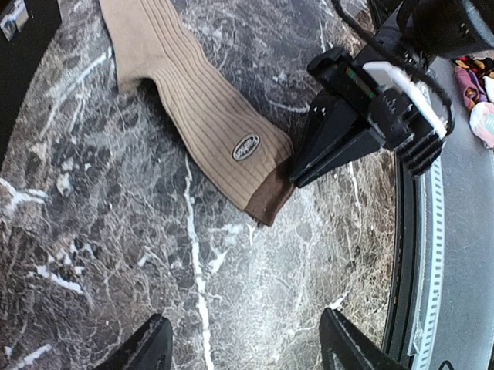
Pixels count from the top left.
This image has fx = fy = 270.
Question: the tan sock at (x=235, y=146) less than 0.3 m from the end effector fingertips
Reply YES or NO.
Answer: YES

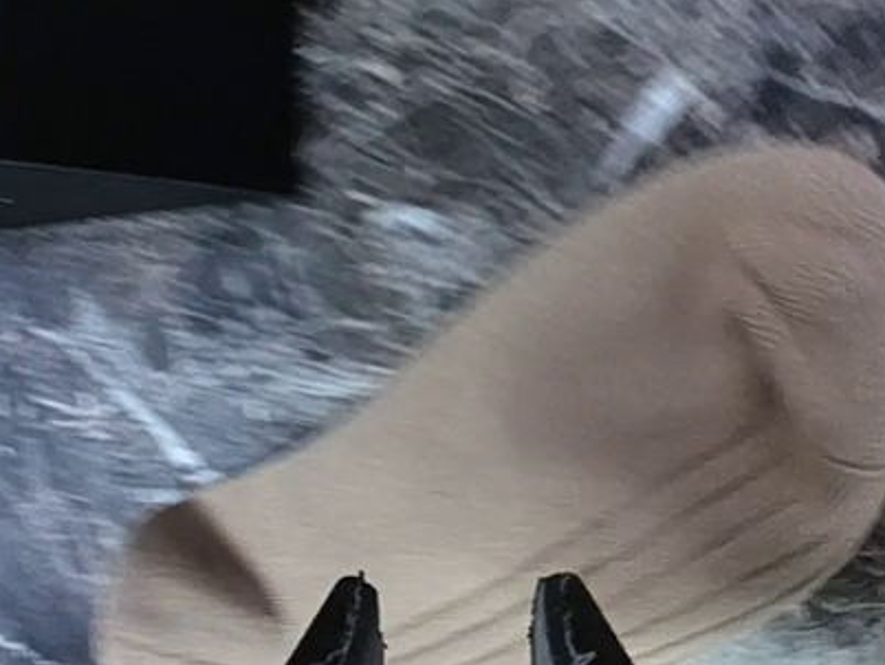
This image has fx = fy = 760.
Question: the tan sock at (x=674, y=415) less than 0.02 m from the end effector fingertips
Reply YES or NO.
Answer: NO

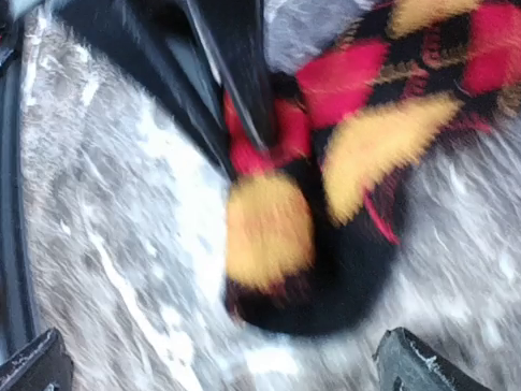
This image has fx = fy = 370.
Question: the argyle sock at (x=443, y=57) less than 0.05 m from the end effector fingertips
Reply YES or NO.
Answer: NO

